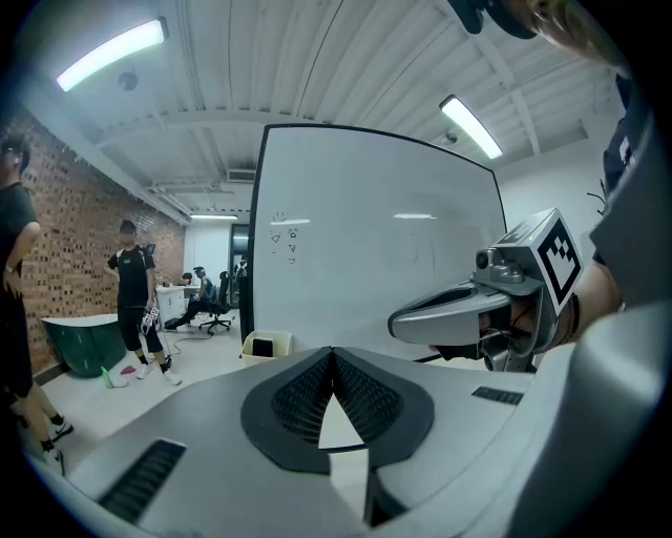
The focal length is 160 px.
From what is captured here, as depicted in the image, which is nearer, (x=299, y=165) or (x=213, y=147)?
(x=299, y=165)

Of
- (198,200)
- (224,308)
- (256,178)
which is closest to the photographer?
(256,178)

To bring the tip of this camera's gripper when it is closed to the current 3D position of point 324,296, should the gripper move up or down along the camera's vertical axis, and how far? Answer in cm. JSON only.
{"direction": "down", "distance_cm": 3.8}

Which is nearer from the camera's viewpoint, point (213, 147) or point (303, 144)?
point (303, 144)

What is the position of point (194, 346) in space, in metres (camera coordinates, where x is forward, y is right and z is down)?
(1.906, -2.220, 1.287)

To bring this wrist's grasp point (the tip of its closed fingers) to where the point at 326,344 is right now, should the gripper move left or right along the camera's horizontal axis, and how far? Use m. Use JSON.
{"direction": "left", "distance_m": 0.029}

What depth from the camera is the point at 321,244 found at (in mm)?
473

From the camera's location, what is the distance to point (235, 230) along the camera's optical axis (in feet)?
12.809

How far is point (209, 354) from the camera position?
179.8cm

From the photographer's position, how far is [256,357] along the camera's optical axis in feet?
1.103

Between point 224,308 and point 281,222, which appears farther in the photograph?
point 224,308

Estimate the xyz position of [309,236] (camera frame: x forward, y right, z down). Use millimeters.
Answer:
(470, -71, -89)

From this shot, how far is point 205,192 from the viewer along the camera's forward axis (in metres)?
2.517

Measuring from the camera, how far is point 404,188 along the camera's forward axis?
0.517 m

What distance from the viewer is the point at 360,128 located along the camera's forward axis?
0.511m

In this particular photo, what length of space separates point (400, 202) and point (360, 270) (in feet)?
0.936

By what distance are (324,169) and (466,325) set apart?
1.821 ft

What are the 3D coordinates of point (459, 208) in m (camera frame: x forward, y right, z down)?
(0.549, 0.540, -0.247)

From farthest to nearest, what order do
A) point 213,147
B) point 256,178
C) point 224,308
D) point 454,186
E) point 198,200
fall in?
point 198,200
point 224,308
point 213,147
point 454,186
point 256,178

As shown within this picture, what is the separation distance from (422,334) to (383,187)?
0.529 meters

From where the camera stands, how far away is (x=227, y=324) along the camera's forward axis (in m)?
2.923

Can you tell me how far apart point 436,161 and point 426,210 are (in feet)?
0.899

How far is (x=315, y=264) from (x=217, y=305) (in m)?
3.159

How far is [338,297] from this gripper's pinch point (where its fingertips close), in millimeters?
364

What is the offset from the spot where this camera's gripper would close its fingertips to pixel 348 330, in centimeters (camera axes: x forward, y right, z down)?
(36.0, 3.9, 14.6)

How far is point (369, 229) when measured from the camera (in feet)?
1.614

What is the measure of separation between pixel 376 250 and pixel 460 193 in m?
0.511
